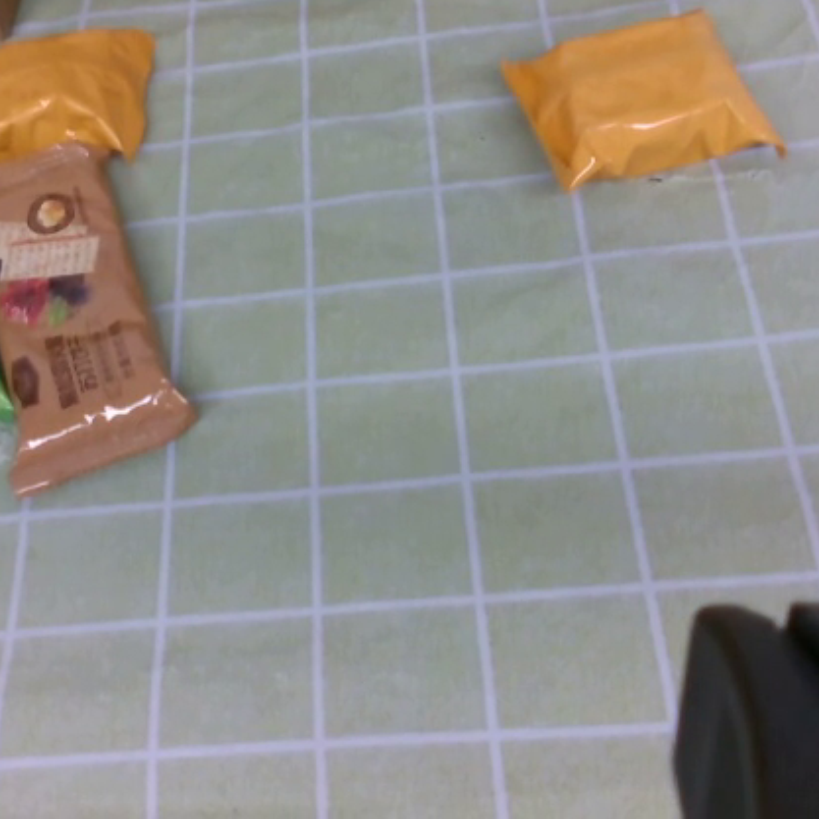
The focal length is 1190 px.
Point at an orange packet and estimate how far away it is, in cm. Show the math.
Position in the image: (641, 93)
Edge pixels: (530, 126), (743, 82)
Apparent span = √((743 − 530)² + (126 − 82)²) = 217 px
Physical span ≈ 7.3 cm
Depth = focal length × physical span ÷ apparent span = 1190 × 7.3 ÷ 217 = 40.0 cm
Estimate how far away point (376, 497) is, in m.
0.374
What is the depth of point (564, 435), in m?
0.376
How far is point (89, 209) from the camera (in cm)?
43.6
